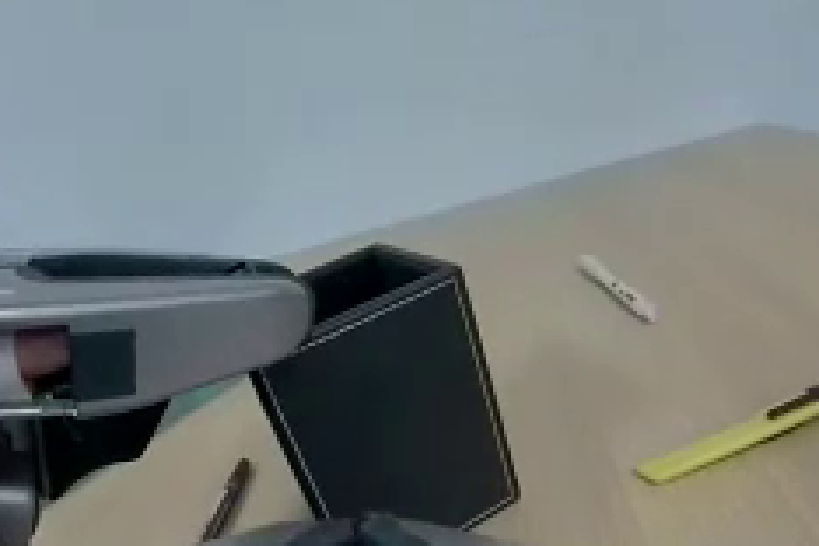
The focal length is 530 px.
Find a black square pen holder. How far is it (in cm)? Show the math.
Location: (393, 397)
Opposite edges: (270, 427), (487, 369)
Span in the image = √((487 − 270)² + (427 − 369)²) = 225 px
Real span ≈ 8.5 cm
Distance = focal length × real span ÷ span in the image = 530 × 8.5 ÷ 225 = 20.0 cm
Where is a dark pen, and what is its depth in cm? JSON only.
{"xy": [229, 502], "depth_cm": 28.2}
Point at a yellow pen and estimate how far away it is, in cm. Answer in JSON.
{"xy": [736, 439], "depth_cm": 19.8}
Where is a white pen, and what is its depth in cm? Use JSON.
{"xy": [617, 288], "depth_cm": 37.8}
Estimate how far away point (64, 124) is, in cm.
94.6
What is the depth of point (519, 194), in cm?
79.6
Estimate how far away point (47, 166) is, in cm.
97.8
